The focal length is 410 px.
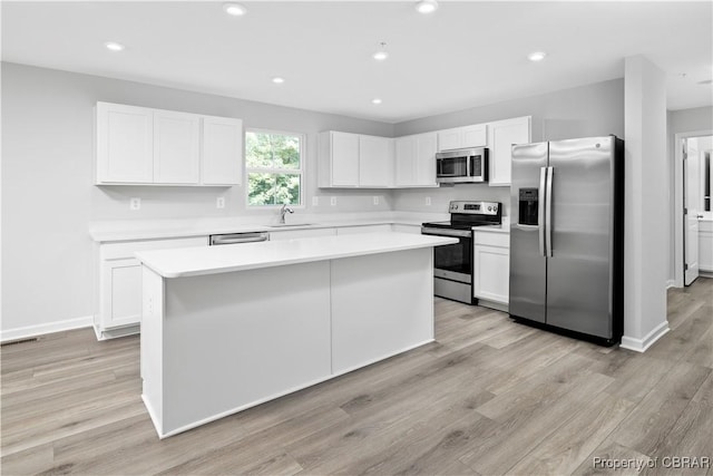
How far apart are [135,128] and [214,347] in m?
2.58

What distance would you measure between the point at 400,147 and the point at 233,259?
411 centimetres

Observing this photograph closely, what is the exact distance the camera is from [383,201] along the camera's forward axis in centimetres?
639

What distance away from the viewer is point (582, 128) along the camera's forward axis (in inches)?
166

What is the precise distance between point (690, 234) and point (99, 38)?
740 cm

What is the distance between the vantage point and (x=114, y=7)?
2500mm

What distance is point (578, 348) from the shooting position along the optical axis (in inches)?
132

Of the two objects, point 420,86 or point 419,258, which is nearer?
point 419,258

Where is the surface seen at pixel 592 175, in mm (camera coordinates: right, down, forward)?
(1924, -509, 3332)

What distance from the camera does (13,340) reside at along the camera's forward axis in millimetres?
3520

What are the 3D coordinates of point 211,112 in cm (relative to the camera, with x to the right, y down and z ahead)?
(-162, -140, 454)

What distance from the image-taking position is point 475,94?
4.55m

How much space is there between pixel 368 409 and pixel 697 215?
21.8ft

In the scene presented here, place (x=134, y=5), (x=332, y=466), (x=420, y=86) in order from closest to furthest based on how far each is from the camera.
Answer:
(x=332, y=466) < (x=134, y=5) < (x=420, y=86)

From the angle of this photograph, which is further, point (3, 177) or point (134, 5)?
point (3, 177)

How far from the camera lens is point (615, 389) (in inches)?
103

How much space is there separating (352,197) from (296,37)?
3.17 meters

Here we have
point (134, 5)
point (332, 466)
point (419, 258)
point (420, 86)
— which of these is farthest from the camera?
point (420, 86)

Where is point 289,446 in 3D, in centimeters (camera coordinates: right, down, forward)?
(-33, 103, 202)

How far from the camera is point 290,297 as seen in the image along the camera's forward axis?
2.53m

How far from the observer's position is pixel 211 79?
13.0ft

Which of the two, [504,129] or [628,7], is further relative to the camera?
[504,129]

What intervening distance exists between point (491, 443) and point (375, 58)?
9.46 ft
